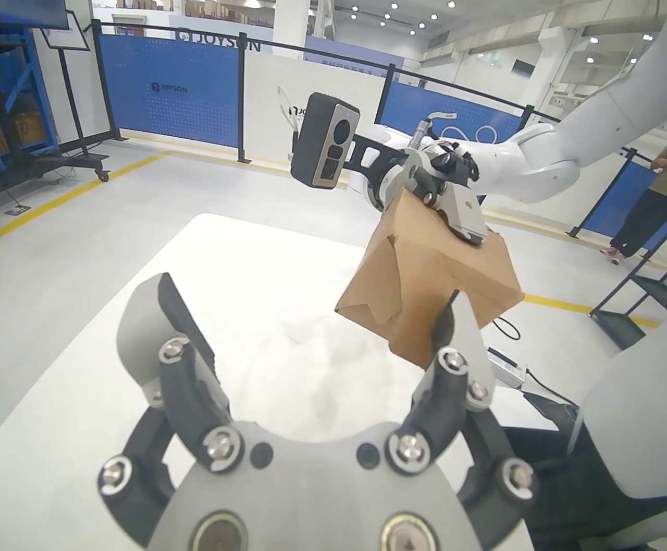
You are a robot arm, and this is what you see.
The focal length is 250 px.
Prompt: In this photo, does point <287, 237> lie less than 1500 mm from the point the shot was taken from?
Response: yes

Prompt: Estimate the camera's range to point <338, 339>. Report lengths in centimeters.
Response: 42.1

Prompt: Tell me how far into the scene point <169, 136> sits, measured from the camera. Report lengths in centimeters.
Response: 286.2

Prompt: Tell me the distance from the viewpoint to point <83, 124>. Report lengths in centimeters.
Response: 239.8

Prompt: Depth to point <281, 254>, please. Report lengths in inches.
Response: 22.5

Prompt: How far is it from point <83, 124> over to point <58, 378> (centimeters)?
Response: 348.8

